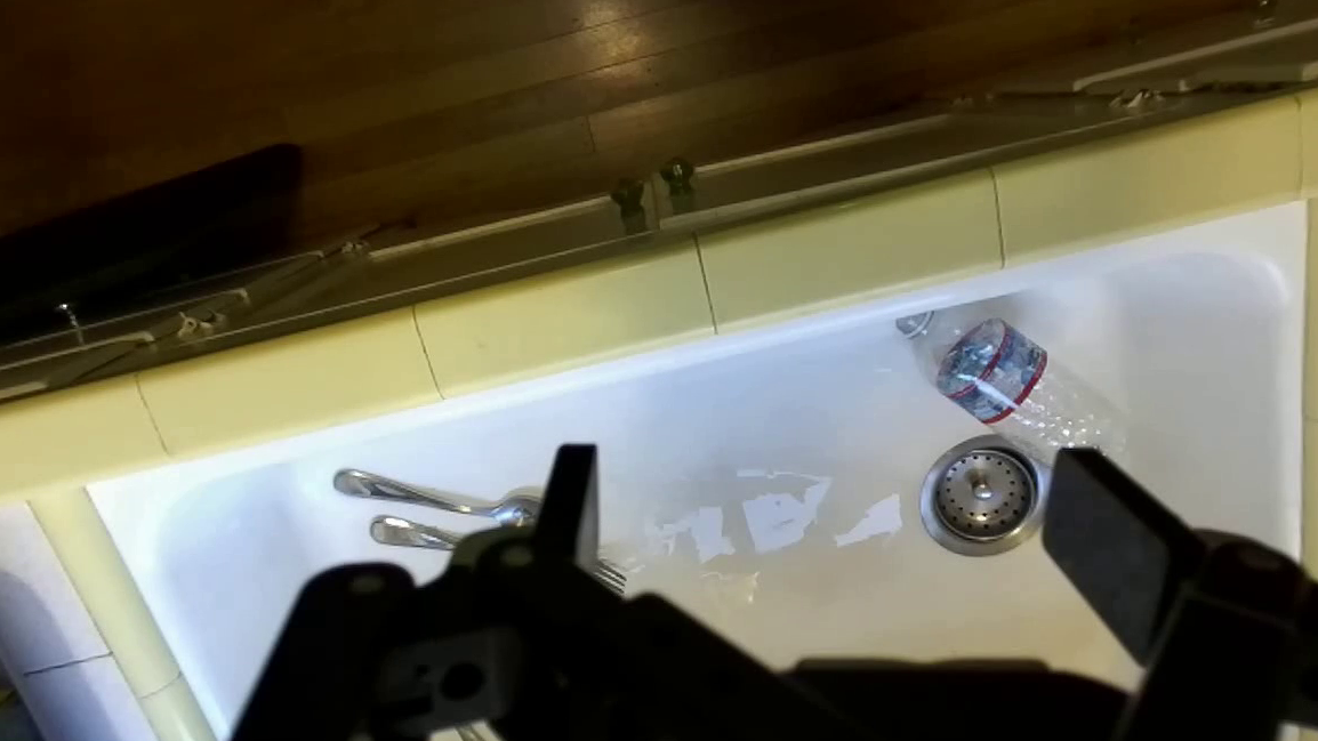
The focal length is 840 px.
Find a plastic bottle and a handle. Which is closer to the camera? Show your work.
Plastic bottle: at (991, 371), depth ≈ 61.7 cm
Handle: at (398, 531), depth ≈ 68.3 cm
Comparison: 61.7 < 68.3
Closer to the camera: plastic bottle
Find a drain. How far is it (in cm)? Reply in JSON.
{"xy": [981, 497], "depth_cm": 70.8}
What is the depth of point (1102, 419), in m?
0.654
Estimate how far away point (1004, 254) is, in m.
0.449
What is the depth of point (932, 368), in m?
0.650
